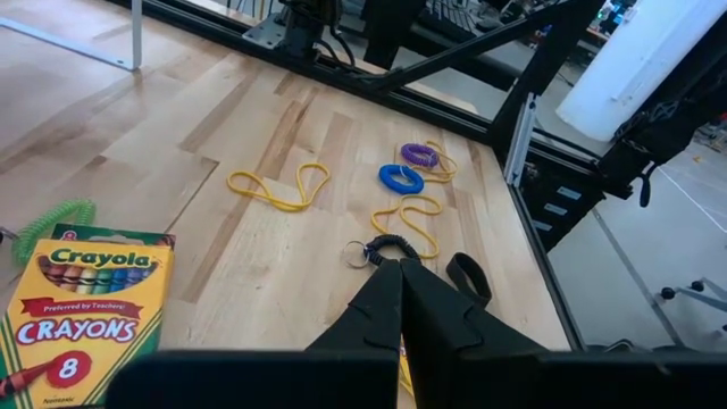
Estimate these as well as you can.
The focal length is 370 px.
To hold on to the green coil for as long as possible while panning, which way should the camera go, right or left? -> Left.
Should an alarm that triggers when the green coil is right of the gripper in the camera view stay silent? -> Yes.
